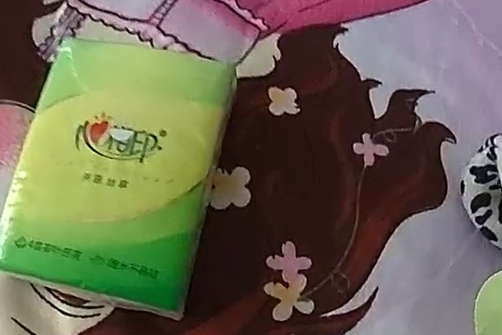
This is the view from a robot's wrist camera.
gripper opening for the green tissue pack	5 cm.
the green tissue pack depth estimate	12 cm.
